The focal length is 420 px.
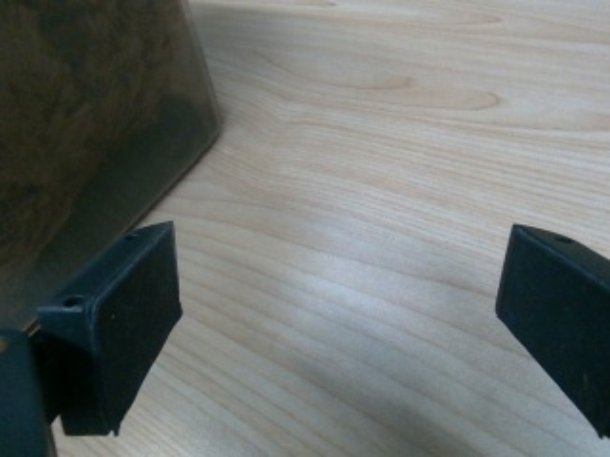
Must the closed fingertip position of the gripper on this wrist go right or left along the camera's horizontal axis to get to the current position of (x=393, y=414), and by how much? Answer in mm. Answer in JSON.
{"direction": "right", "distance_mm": 20}

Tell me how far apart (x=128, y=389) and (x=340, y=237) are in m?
0.10

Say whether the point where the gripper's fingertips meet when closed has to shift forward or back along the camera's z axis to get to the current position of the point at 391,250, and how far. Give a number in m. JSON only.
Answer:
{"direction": "forward", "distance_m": 0.043}

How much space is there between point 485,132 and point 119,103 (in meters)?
0.15

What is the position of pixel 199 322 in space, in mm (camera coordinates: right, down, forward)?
(-39, 35, 152)

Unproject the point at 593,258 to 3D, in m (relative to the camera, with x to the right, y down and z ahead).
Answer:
(0.054, 0.006, 0.078)

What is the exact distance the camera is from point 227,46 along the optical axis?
0.834 feet

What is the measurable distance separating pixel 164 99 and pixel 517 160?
146 millimetres

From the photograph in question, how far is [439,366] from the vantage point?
13.0 centimetres

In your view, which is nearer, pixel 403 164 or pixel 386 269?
pixel 386 269

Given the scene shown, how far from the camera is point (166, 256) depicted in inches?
3.56

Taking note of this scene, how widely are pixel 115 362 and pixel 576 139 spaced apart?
0.602ft

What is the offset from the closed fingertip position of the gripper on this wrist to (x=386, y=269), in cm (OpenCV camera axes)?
(2.3, 0.8, 3.9)

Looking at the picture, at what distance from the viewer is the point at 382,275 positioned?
0.15m

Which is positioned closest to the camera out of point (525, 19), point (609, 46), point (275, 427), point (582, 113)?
point (275, 427)

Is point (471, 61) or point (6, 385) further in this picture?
point (471, 61)

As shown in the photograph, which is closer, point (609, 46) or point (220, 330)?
point (220, 330)

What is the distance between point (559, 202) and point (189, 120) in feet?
0.51

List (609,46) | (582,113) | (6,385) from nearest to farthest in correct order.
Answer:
1. (6,385)
2. (582,113)
3. (609,46)

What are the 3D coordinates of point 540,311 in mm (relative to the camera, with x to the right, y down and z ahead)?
(47, 17, 84)

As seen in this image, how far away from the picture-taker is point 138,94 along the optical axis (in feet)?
0.52

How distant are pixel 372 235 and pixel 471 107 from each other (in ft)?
0.27

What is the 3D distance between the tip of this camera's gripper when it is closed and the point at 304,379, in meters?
0.05

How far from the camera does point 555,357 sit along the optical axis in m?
0.08

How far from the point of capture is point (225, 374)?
0.14m

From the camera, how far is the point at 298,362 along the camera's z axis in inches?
5.42

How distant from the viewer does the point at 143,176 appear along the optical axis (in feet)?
0.57
